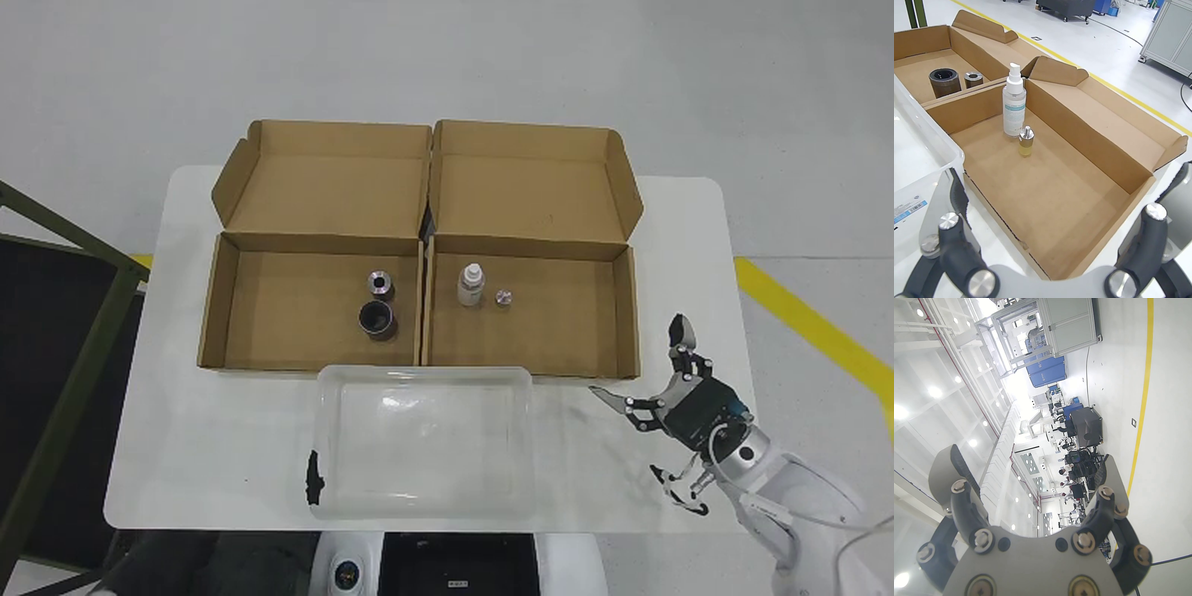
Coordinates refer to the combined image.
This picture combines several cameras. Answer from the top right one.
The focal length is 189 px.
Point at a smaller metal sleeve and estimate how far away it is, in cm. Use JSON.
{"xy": [974, 79], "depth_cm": 39.6}
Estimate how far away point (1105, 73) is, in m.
2.19
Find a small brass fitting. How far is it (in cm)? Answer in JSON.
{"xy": [1025, 144], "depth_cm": 33.7}
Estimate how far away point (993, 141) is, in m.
0.37
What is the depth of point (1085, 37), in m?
2.93
